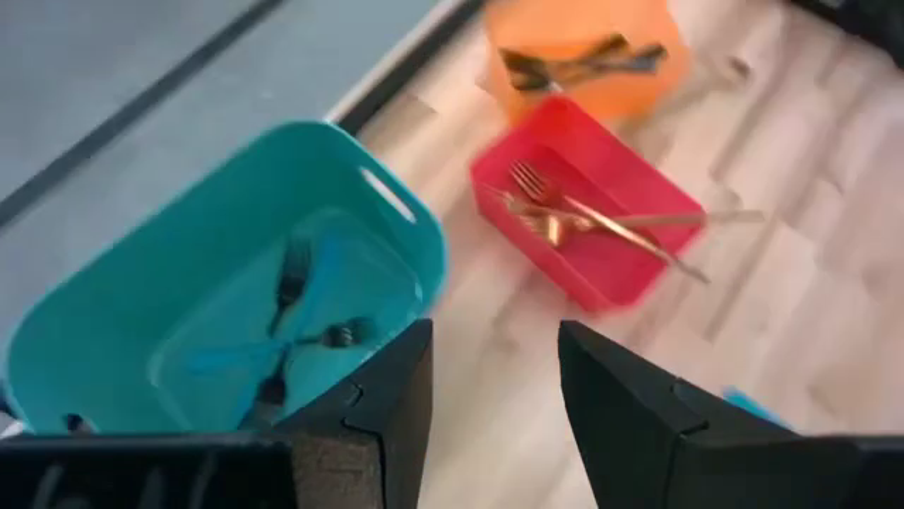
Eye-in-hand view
### How much left-right adjustment before the fingers are lined up with the red bin at (586, 212)? A rough figure will do.
0.11 meters right

### What's the remaining forward stroke to the red bin at (586, 212)? A rough figure will do.
0.32 meters

